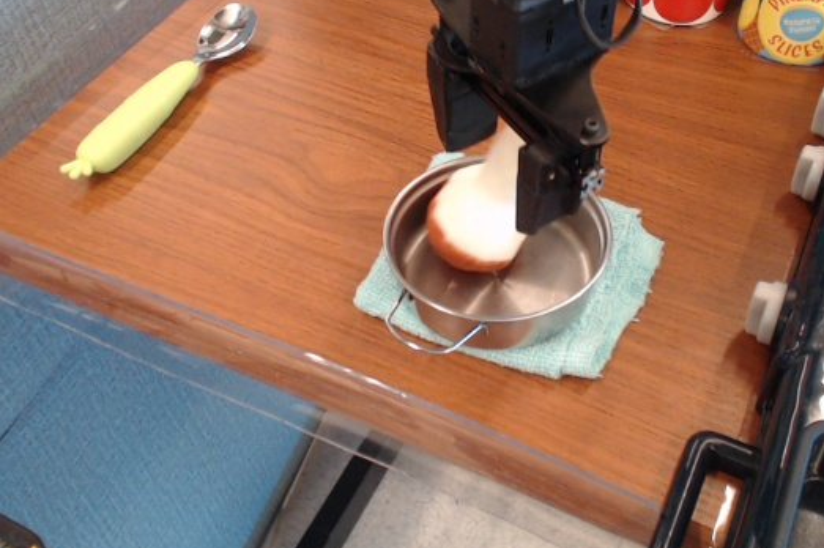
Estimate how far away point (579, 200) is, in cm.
37.2
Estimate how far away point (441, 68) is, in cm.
37.3
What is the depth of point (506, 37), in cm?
32.5
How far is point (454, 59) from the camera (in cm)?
37.3
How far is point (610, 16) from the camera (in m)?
0.34
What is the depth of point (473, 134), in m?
0.41
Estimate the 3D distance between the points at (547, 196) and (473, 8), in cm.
7.2
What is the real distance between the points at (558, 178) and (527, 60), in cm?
4.4
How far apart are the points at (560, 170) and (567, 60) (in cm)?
4.0
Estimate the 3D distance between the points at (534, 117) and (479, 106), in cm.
5.1
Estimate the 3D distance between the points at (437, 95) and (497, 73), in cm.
5.4
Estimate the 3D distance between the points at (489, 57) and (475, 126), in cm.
6.7
